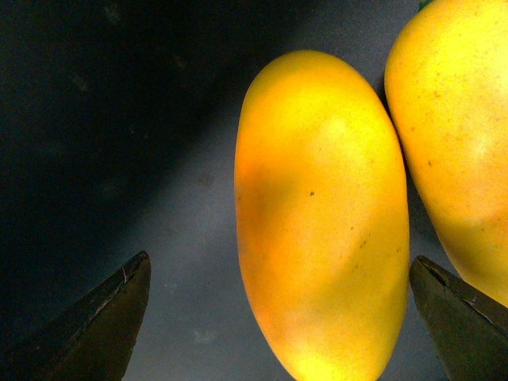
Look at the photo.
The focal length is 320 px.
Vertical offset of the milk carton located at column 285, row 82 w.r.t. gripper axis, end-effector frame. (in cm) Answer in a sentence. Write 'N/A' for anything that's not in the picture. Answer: N/A
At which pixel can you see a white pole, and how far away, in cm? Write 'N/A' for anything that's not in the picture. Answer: N/A
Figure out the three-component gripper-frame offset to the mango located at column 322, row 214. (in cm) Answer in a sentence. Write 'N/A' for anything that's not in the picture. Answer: The hand-frame displacement from the fingertips to the mango located at column 322, row 214 is 1.0 cm to the right, 2.3 cm up and 0.5 cm back.
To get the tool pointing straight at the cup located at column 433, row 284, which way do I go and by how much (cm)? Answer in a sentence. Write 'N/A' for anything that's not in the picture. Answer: N/A
